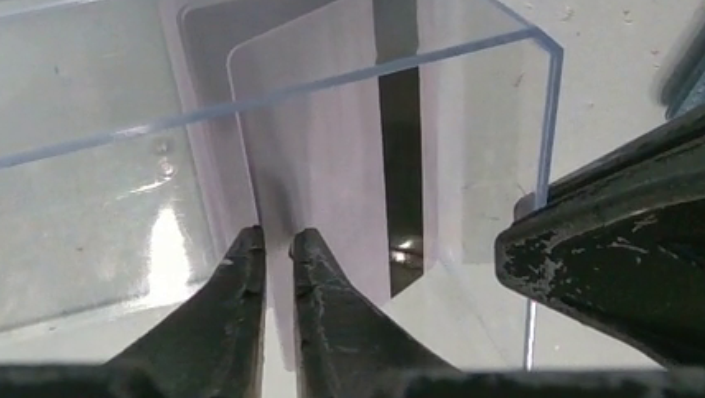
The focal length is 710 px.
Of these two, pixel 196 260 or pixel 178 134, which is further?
pixel 196 260

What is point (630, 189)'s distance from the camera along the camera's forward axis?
0.112m

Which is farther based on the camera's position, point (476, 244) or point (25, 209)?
point (476, 244)

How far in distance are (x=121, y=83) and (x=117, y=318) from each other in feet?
0.243

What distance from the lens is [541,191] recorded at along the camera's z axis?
5.35 inches

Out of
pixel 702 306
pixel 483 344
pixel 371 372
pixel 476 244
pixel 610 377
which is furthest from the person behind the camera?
pixel 483 344

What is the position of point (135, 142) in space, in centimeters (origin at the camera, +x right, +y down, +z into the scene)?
(-5.3, -1.4, 16.8)

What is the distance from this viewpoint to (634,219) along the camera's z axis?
114 mm

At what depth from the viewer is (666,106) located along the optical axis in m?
0.216

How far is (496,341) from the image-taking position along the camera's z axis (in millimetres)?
254

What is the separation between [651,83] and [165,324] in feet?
0.547

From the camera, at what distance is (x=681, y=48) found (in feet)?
0.672

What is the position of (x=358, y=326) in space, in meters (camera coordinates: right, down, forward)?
(0.001, 0.017, 0.095)

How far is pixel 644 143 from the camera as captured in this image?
120 millimetres

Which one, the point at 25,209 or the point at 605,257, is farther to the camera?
the point at 25,209

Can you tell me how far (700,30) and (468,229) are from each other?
85mm

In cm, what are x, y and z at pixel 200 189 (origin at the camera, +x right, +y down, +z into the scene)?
(-4.0, -0.2, 18.2)

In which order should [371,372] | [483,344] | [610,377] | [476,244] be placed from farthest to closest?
1. [483,344]
2. [476,244]
3. [371,372]
4. [610,377]

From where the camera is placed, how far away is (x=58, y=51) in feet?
0.493

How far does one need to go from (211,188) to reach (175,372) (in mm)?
110

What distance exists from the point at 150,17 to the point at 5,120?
1.64 inches

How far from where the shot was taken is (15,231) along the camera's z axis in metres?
0.172

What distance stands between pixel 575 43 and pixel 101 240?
0.447ft
